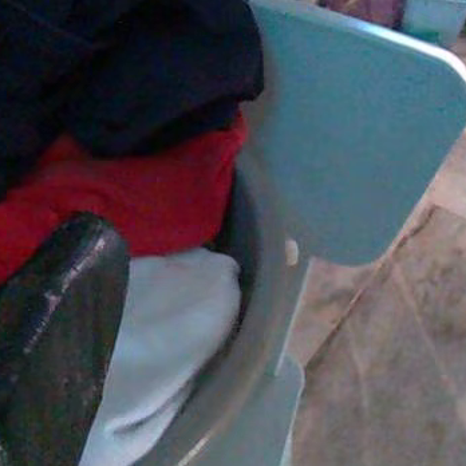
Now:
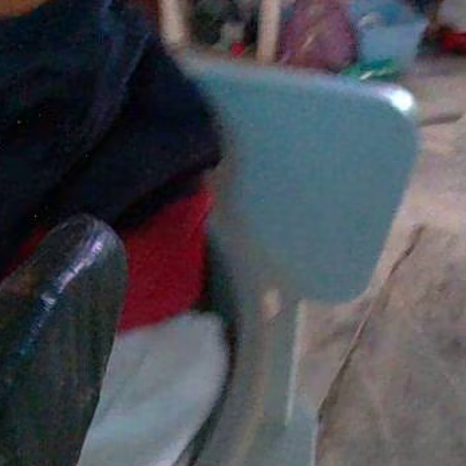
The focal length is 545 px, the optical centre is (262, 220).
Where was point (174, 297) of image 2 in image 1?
[193, 230]
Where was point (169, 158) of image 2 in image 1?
[209, 85]
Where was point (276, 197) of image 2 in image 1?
[308, 147]
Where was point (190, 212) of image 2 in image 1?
[222, 145]
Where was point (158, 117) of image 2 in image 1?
[205, 39]
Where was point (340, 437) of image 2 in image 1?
[320, 397]
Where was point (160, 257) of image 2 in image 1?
[184, 186]
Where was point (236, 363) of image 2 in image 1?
[248, 307]
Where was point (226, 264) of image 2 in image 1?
[252, 204]
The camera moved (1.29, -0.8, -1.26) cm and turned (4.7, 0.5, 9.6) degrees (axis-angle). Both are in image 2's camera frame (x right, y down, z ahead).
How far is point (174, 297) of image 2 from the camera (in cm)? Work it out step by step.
In image 1: (193, 230)
Lens distortion: small
Corrected for the turn = (193, 230) rotated by (-4.7, -0.5, -9.6) degrees = (194, 287)
Disparity in x = 194 - 174 = 20 px
Pixels from centre = 194 - 262 = -68 px
Depth = (focal length * move right - pixels from centre * move ahead) / disparity = (545 * 1.29 - (-68) * (-1.26)) / 20 = (703.05 - 85.68) / 20 = 617.37 / 20 = 30.9 cm
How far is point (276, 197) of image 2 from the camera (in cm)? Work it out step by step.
In image 1: (308, 147)
Lens distortion: small
Corrected for the turn = (308, 147) rotated by (-4.7, -0.5, -9.6) degrees = (294, 186)
Disparity in x = 294 - 276 = 18 px
Pixels from centre = 294 - 262 = 32 px
Depth = (focal length * move right - pixels from centre * move ahead) / disparity = (545 * 1.29 - 32 * (-1.26)) / 18 = (703.05 - (-40.32)) / 18 = 743.37 / 18 = 41.3 cm
